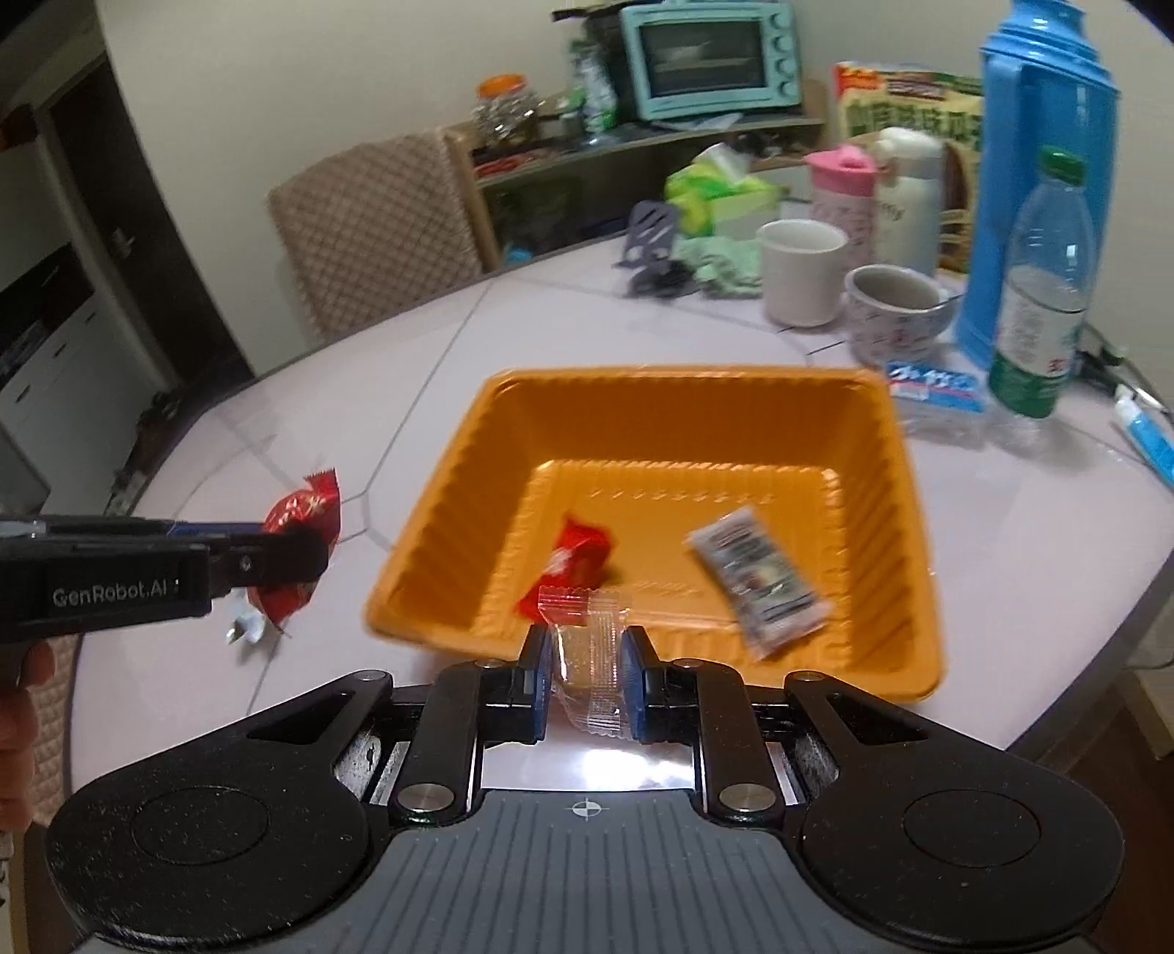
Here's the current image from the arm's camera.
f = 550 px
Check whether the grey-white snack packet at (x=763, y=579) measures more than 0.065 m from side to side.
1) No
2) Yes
1) No
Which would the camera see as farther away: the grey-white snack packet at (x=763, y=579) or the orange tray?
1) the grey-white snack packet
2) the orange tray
1) the grey-white snack packet
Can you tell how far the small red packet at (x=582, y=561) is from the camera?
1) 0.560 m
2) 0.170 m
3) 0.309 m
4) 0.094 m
3) 0.309 m
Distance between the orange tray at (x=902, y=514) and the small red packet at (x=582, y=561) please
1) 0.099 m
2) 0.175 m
2) 0.175 m
